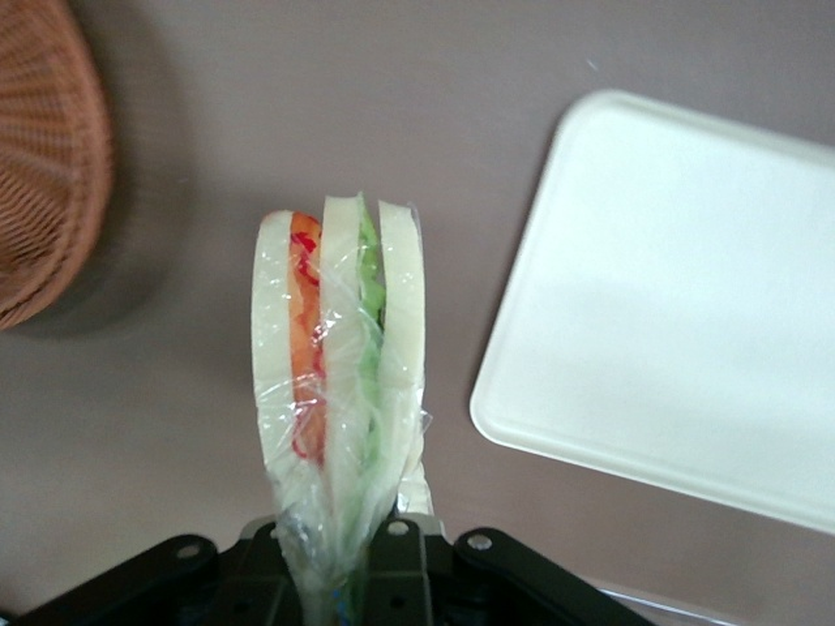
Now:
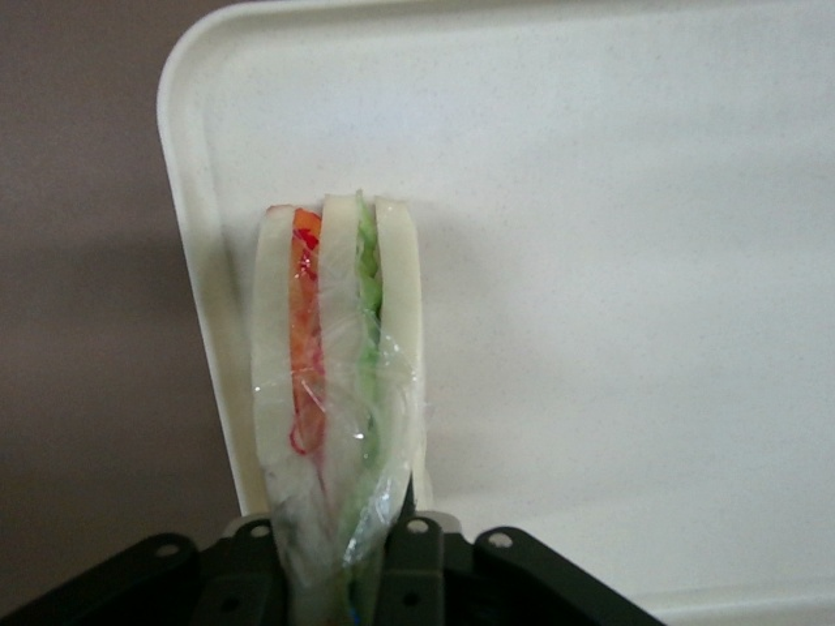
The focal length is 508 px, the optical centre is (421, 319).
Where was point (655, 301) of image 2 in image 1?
[742, 310]
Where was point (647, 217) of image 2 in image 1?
[758, 266]
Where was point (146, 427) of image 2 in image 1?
[463, 274]
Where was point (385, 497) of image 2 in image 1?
moved
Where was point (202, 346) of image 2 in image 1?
[513, 244]
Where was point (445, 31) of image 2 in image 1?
[706, 142]
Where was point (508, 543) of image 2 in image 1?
on the gripper
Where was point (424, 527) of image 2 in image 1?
on the gripper
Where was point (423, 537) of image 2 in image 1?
on the gripper
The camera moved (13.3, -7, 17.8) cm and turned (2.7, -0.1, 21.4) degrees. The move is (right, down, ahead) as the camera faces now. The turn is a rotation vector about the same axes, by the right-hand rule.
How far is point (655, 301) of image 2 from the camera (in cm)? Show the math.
In image 1: (742, 310)
Lens distortion: small
Without the rotation = (742, 310) rotated by (-2.7, 0.1, -21.4) degrees = (721, 217)
Disparity in y = 217 - 301 = -84 px
Pixels from centre = 217 - 319 = -102 px
Depth = (focal length · move down - pixels from centre · move ahead) / disparity = (508 · (-7) - (-102) · 17.8) / (-84) = (-3556 - (-1815.6)) / (-84) = -1740.4 / (-84) = 20.7 cm
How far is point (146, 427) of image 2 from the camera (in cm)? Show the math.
In image 1: (463, 274)
Lens distortion: small
Without the rotation = (463, 274) rotated by (-2.7, 0.1, -21.4) degrees = (449, 285)
Disparity in x = 449 - 146 = 303 px
Pixels from centre = 449 - 421 = 28 px
Depth = (focal length · move right - pixels from centre · move ahead) / disparity = (508 · 13.3 - 28 · 17.8) / 303 = (6756.4 - 498.4) / 303 = 6258 / 303 = 20.7 cm
